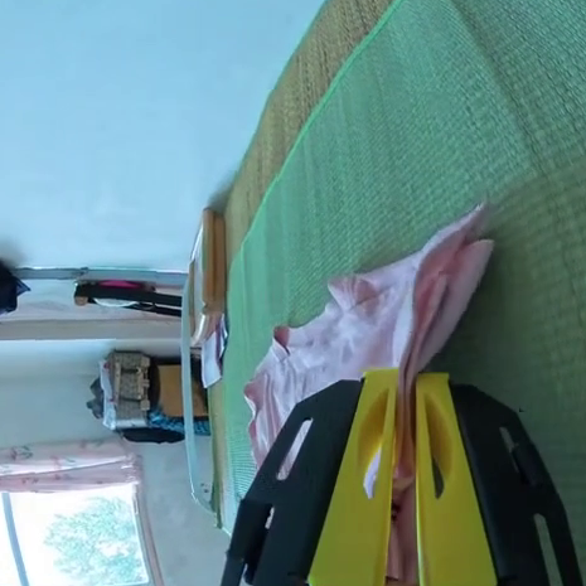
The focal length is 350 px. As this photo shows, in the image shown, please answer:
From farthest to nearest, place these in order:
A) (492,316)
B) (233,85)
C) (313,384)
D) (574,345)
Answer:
(233,85) > (313,384) > (492,316) > (574,345)

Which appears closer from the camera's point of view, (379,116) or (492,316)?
(492,316)

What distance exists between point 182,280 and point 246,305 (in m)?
1.235

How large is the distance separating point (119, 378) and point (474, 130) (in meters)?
3.651

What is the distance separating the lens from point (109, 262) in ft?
6.406

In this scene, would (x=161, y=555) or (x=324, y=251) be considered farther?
(x=161, y=555)

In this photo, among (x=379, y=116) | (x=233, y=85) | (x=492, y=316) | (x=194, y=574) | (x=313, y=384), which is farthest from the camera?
(x=194, y=574)

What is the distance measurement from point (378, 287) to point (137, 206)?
1.430 m

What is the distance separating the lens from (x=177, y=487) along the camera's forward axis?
389.4 centimetres

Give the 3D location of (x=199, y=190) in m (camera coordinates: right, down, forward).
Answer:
(-0.395, -0.424, 1.493)

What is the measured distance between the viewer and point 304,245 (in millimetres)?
667

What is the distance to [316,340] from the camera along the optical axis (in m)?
0.570

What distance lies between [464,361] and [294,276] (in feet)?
1.530

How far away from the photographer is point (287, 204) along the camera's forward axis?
2.556 feet

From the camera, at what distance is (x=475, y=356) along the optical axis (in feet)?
0.831

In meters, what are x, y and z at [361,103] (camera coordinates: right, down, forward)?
(0.085, -0.296, 0.521)

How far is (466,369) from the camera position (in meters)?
0.259

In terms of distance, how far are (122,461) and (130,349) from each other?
150.0 cm

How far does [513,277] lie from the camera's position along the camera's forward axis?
0.752 ft

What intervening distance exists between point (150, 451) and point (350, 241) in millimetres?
4366

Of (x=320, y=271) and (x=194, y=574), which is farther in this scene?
(x=194, y=574)

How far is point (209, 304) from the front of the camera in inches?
54.81

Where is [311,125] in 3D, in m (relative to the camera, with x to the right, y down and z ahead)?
(0.021, -0.338, 0.703)
